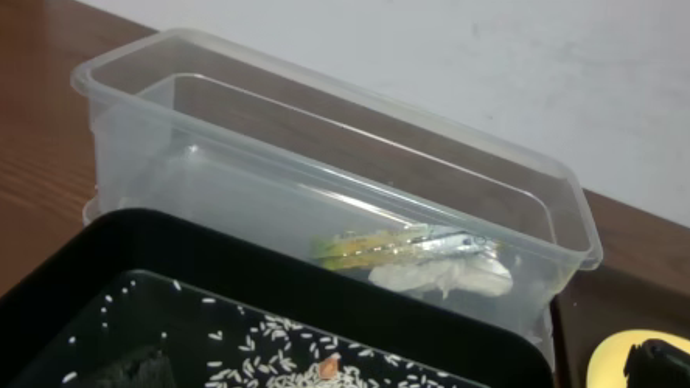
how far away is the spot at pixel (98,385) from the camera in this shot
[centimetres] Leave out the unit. 7.8
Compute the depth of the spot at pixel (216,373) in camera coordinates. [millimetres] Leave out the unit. 268
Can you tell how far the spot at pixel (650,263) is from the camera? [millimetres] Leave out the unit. 481
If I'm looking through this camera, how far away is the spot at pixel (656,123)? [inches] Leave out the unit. 20.9
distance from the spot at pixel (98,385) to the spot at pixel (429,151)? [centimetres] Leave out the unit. 33.2
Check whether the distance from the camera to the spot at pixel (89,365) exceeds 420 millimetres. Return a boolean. false
